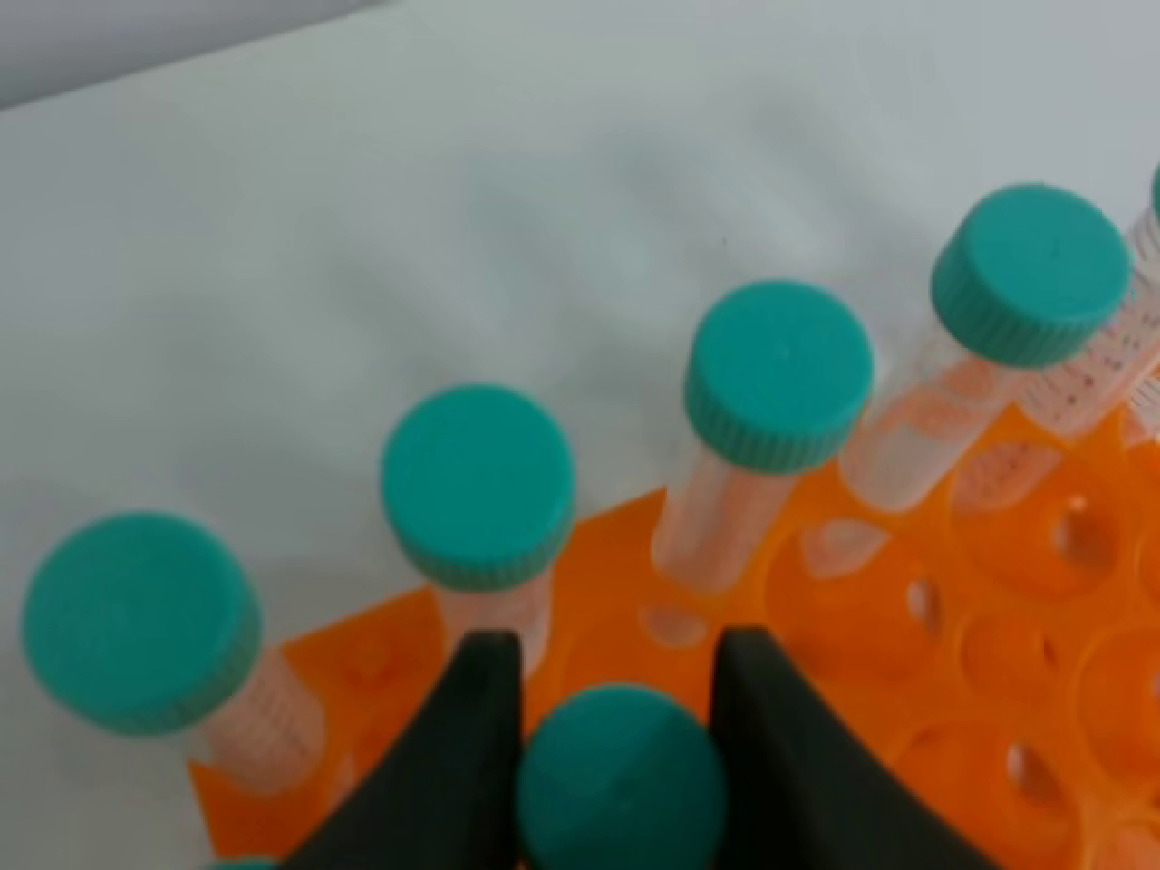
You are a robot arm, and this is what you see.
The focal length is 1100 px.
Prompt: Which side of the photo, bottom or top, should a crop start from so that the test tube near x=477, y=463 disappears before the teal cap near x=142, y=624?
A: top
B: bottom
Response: A: top

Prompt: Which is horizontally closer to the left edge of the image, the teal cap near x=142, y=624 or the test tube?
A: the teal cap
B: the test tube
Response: A: the teal cap

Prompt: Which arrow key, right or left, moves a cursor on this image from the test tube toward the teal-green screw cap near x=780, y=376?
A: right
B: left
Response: A: right

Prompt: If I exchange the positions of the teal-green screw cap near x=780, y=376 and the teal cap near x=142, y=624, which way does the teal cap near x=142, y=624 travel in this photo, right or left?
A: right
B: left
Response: A: right

